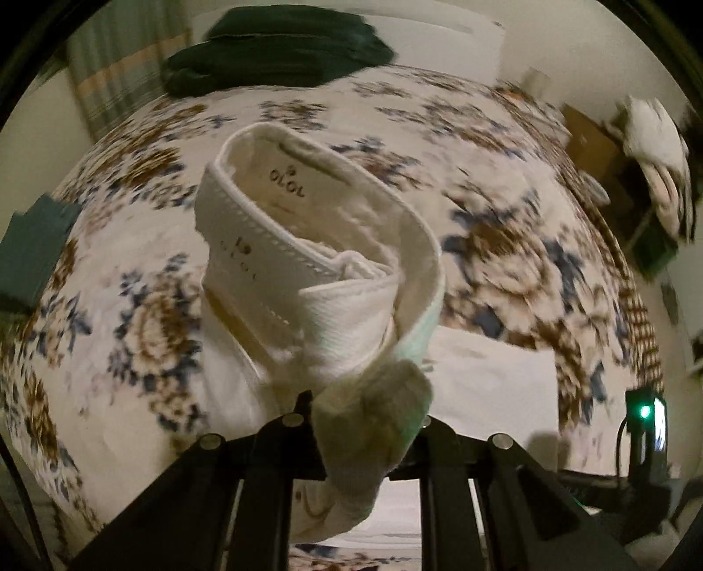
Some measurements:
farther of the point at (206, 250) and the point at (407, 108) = the point at (407, 108)
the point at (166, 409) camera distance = 20.1 centimetres
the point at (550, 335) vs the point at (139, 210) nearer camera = the point at (550, 335)
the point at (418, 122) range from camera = 52.0 centimetres
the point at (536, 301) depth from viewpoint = 27.8 centimetres
